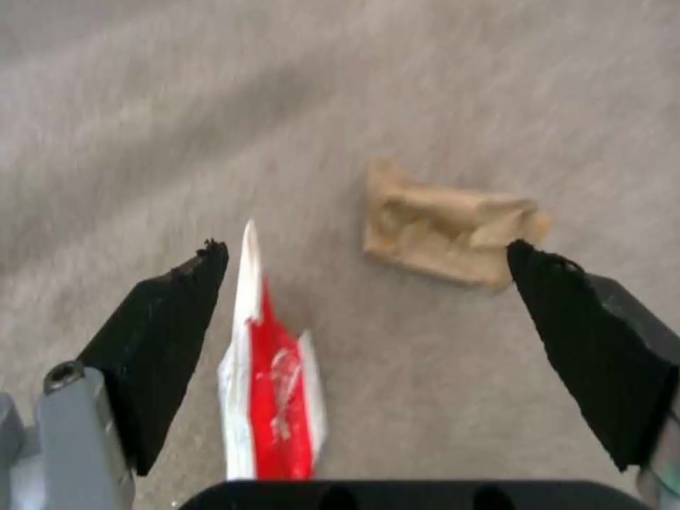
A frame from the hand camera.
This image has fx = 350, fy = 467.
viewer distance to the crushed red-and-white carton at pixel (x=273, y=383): 0.259 meters
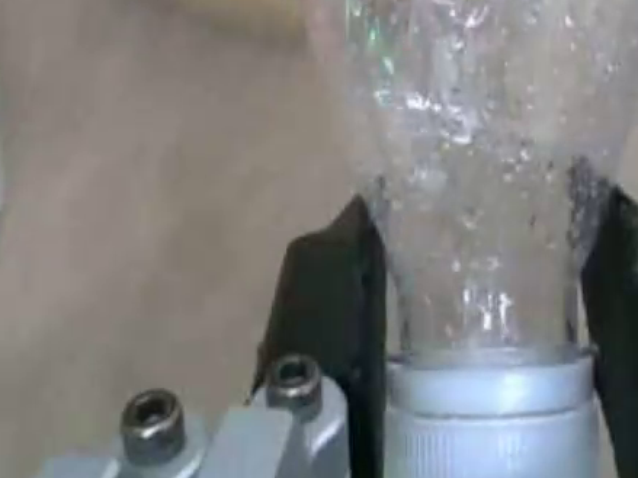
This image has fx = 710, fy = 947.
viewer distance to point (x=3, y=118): 0.391 meters
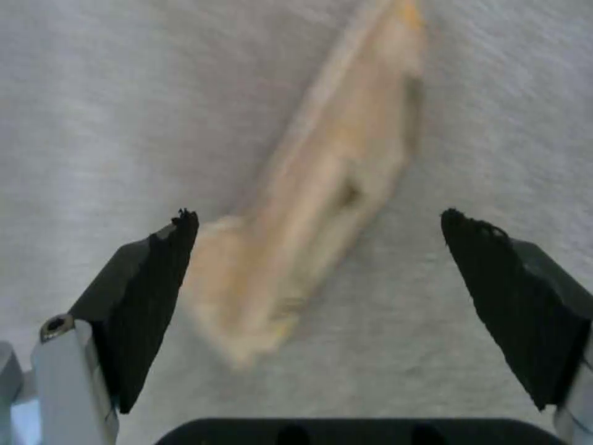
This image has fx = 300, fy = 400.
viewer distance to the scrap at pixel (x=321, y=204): 0.148 meters
